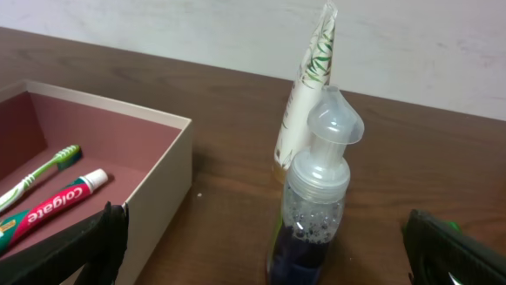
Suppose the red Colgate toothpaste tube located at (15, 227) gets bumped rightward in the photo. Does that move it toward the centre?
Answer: yes
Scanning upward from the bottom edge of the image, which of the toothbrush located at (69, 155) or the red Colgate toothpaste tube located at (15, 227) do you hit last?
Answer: the toothbrush
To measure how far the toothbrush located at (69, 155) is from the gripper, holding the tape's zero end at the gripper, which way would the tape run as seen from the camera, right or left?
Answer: left
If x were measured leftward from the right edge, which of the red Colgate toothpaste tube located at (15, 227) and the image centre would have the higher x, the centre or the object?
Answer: the object
